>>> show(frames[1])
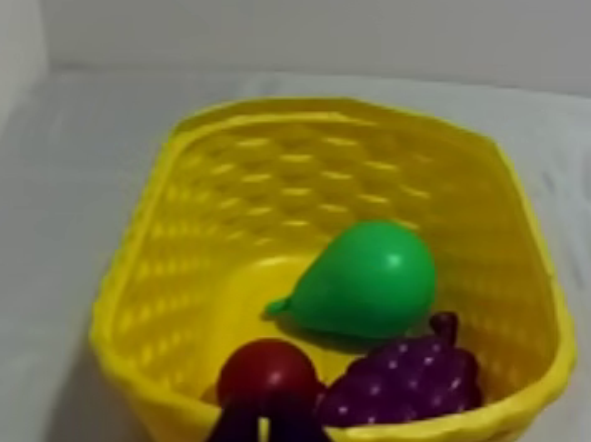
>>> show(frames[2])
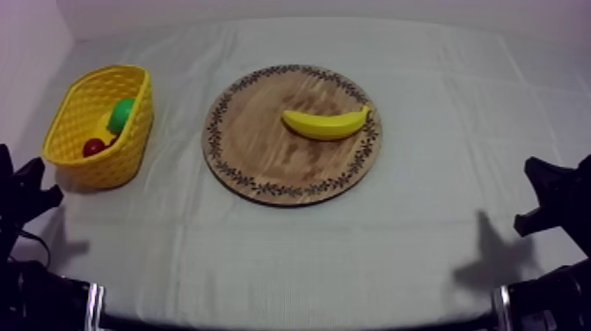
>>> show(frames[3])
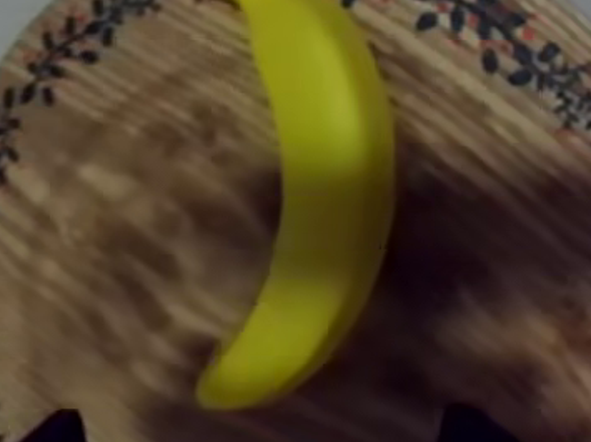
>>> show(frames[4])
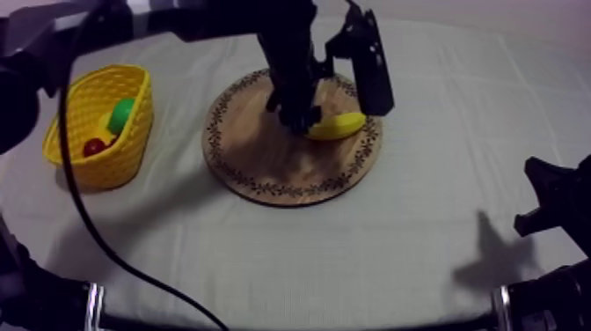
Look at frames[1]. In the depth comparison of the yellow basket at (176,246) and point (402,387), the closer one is point (402,387).
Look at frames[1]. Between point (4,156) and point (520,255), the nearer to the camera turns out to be point (520,255).
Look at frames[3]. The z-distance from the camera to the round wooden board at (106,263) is 25.7 cm.
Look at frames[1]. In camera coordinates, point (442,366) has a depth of 27.4 cm.
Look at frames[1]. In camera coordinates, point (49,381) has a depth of 33.0 cm.
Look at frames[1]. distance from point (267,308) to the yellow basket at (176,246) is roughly 7.7 cm
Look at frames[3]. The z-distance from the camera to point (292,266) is 20.6 cm.
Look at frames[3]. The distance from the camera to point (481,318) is 21.6 cm.
